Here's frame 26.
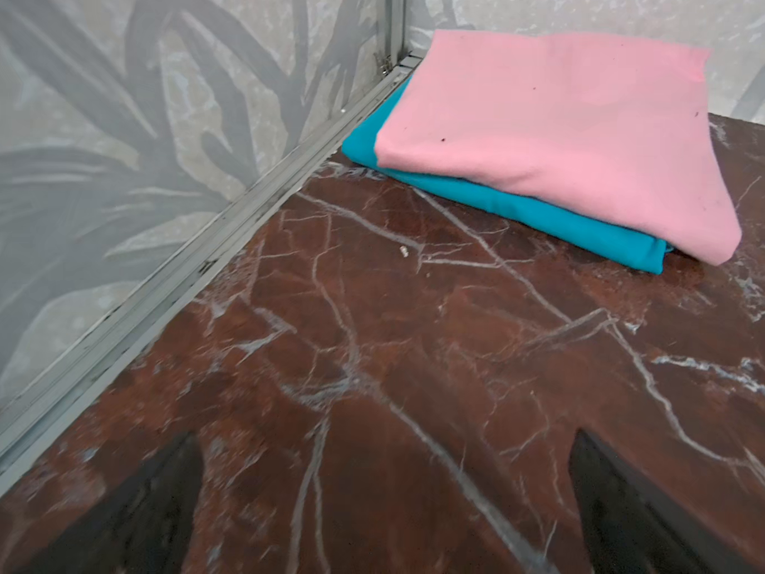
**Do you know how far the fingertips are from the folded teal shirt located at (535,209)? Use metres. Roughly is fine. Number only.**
0.20

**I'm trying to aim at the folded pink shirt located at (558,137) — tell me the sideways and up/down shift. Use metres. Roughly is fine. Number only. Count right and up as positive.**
[0.12, 0.03]

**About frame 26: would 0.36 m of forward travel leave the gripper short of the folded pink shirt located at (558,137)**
no

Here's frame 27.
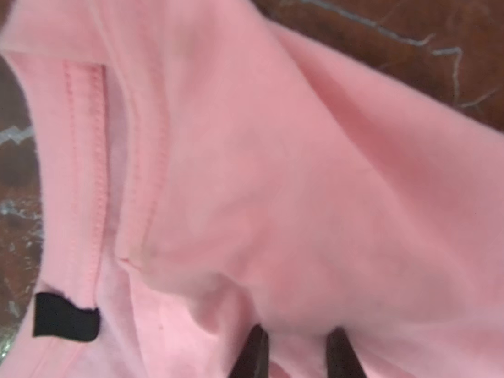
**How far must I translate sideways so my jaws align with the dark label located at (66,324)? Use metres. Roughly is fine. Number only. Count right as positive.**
-0.08

